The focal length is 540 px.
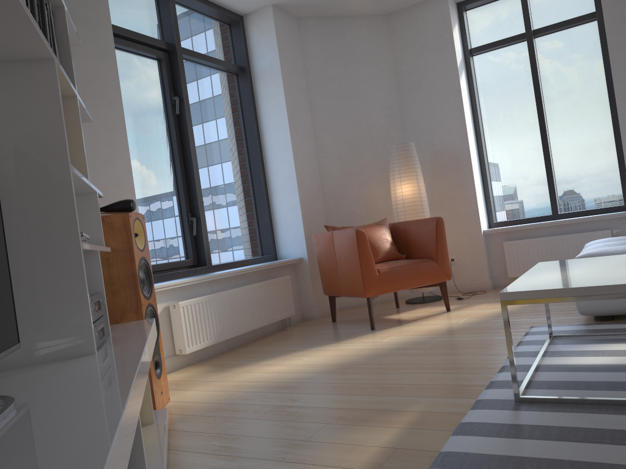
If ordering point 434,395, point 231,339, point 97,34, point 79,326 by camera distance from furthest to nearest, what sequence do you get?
point 231,339 → point 97,34 → point 434,395 → point 79,326

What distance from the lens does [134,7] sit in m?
4.23

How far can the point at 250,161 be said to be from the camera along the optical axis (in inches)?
208

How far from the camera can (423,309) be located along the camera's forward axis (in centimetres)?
477

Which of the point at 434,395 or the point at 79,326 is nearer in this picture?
the point at 79,326

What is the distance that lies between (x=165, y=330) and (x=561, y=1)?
4807 millimetres

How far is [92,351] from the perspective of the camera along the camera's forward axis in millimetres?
1687

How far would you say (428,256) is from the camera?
177 inches

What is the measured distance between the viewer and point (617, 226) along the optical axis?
4929mm

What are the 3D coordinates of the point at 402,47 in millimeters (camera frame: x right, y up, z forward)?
(938, 1962, 5676)

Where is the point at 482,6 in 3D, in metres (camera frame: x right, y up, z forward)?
(1.78, 2.40, 5.69)

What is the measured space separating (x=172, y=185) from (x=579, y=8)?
4.22 m

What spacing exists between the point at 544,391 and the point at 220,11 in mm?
4256

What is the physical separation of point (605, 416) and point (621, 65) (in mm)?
3909

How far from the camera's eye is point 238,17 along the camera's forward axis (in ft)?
17.1

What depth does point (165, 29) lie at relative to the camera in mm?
4454

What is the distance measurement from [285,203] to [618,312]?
9.65ft

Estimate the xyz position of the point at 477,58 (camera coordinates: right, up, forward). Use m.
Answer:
(1.74, 1.87, 5.76)

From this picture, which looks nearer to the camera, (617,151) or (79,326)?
(79,326)

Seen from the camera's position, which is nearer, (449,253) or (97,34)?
(97,34)

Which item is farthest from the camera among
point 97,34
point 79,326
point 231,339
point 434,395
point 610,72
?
point 610,72

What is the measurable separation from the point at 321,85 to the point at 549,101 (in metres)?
2.29

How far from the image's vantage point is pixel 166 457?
6.40 ft
